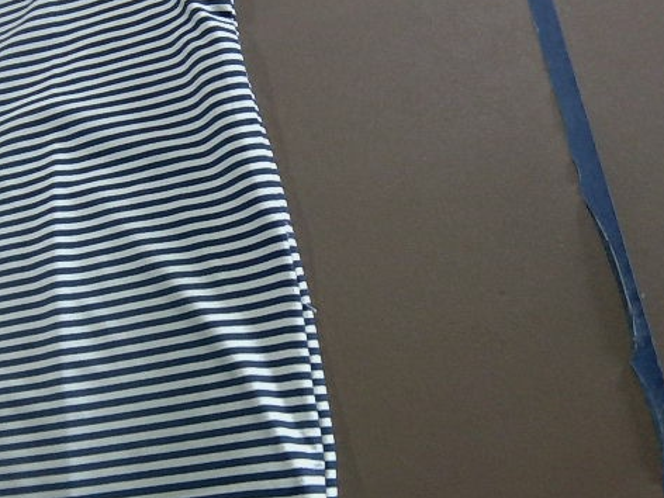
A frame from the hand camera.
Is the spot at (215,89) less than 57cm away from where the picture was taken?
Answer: yes
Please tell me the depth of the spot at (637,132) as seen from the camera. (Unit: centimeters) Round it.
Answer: 26cm
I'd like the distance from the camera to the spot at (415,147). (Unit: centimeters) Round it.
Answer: 28cm
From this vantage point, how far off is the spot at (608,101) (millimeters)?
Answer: 270mm
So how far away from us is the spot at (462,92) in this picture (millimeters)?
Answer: 285mm
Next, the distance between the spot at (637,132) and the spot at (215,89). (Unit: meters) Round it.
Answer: 0.18m
